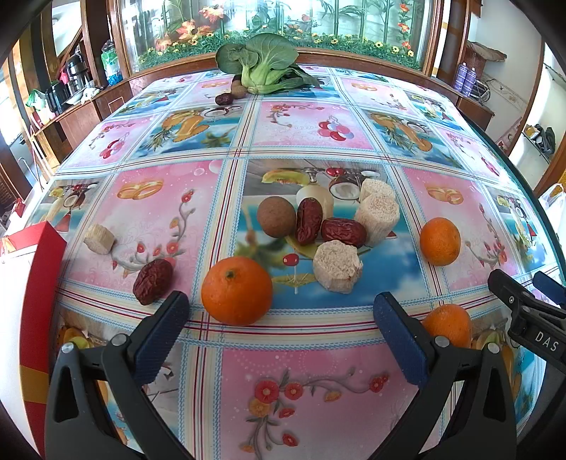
So how far away from us is the patterned tablecloth seen at <304, 389> in this picture (cm)?
Depth: 8.2 cm.
What's the straight distance from the bok choy seen at <262, 64> over to the orange seen at <236, 291> (cm)?
approx 30.1 cm
Give me the range from the camera to the orange seen at <236, 291>. Use cm.
The depth is 8.4 cm.
From the brown round fruit seen at <276, 217>, how far is the patterned tablecloth seen at <304, 389> (cm)?
The distance is about 9.1 cm.
In this picture, how far from the camera is the bok choy seen at <262, 64> (cm)?
23.6 cm or so.
closer to camera: pixel <225, 298> or the brown round fruit seen at <276, 217>?
I'd say pixel <225, 298>.
Is distance camera to pixel <93, 239> smaller than 20 cm? Answer yes or no.
Yes.
